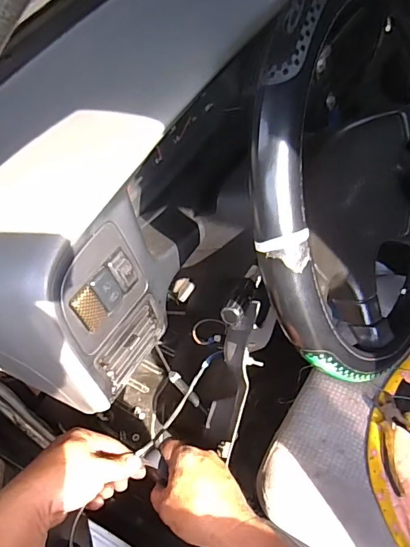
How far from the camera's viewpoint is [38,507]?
0.380m

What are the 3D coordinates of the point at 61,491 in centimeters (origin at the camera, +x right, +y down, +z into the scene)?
(-13.4, 20.4, 39.4)

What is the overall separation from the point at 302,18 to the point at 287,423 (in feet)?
1.724

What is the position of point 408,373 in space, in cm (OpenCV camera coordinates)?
(33.4, 16.5, 70.7)

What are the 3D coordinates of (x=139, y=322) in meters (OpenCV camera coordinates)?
(-0.067, 0.053, 0.462)

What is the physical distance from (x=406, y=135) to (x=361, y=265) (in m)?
0.164

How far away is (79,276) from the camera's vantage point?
14.97 inches

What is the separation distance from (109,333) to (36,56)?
0.377 metres

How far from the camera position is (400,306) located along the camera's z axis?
55.9cm

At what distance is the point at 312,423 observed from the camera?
2.168 feet

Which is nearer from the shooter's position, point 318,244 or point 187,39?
point 318,244

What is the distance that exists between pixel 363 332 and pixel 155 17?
1.612ft

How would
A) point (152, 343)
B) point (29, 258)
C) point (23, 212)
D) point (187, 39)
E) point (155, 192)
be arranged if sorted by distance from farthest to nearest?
1. point (187, 39)
2. point (155, 192)
3. point (152, 343)
4. point (23, 212)
5. point (29, 258)

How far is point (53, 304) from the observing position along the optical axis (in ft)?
1.180

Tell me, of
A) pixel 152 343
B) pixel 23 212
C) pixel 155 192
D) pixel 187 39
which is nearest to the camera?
pixel 23 212

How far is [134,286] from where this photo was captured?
432mm

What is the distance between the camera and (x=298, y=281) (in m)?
0.346

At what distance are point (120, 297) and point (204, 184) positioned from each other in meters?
0.216

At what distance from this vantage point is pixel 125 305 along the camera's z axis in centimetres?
42.6

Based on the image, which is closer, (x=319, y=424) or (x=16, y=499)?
(x=16, y=499)

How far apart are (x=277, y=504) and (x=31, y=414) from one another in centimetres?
37.2

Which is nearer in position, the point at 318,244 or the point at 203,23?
the point at 318,244

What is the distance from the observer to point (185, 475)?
1.391 feet
